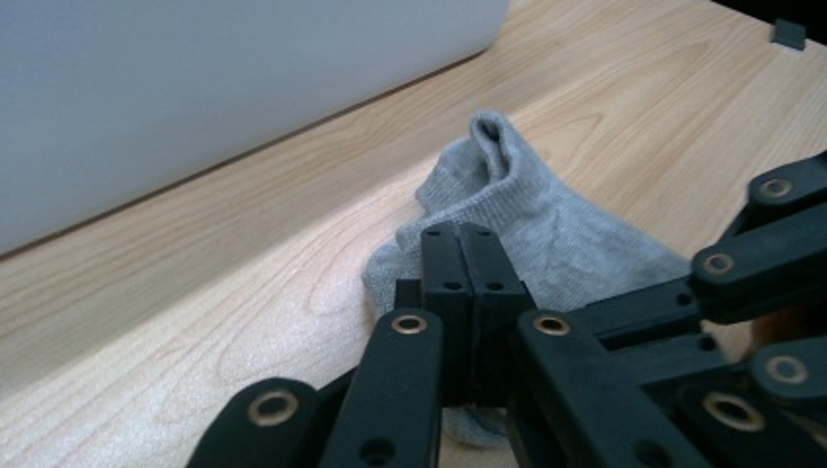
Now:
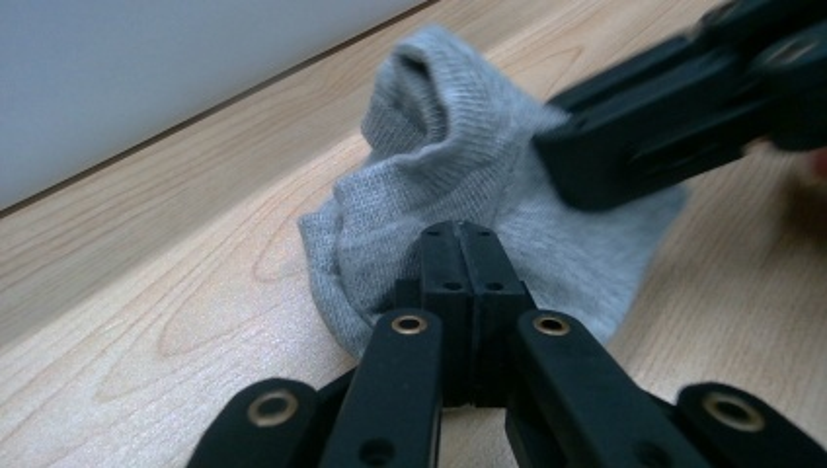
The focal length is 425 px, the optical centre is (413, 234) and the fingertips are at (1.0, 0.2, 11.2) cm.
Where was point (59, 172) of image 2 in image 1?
[123, 196]
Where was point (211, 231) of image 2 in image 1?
[265, 262]
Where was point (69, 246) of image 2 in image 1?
[129, 268]
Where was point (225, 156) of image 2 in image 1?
[277, 191]
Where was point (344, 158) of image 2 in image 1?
[389, 202]
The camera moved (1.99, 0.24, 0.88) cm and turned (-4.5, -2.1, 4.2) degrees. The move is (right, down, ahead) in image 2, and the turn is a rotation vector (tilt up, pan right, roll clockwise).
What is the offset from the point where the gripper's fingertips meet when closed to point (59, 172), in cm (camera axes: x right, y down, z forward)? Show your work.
In image 1: (123, 196)
Lens distortion: small
Without the rotation = (123, 196) rotated by (4.5, 2.1, -4.2) degrees = (140, 184)
Parallax in x = 140 - 59 = 81 px
Pixels from centre = 140 - 413 = -273 px
Depth = (focal length · move right - pixels from centre · move ahead) / parallax = (425 · 1.99 - (-273) · 0.88) / 81 = (845.75 - (-240.24)) / 81 = 1085.99 / 81 = 13.4 cm
Right of the camera ≈ -11.3 cm
Down from the camera ≈ -2.0 cm
From the fingertips = (right, down, depth) - fingertips = (-11.3, -2.0, 13.4) - (1.0, 0.2, 11.2) = (-12.3, -2.2, 2.2) cm
Is that point where the fingertips would close? no
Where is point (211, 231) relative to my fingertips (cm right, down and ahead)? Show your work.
In image 1: (265, 262)
Lens distortion: small
Without the rotation = (265, 262) rotated by (4.5, 2.1, -4.2) degrees = (284, 239)
Parallax in x = 284 - 211 = 73 px
Pixels from centre = 284 - 413 = -129 px
Depth = (focal length · move right - pixels from centre · move ahead) / parallax = (425 · 1.99 - (-129) · 0.88) / 73 = (845.75 - (-113.52)) / 73 = 959.27 / 73 = 13.1 cm
Right of the camera = (x - centre x) · depth / focal length = (211 - 413) · 13.1 / 425 = -6.2 cm
Down from the camera = (y - centre y) · depth / focal length = (231 - 234) · 13.1 / 425 = -0.1 cm
From the fingertips = (right, down, depth) - fingertips = (-6.2, -0.1, 13.1) - (1.0, 0.2, 11.2) = (-7.2, -0.3, 1.9) cm
Is that point where the fingertips would close? no
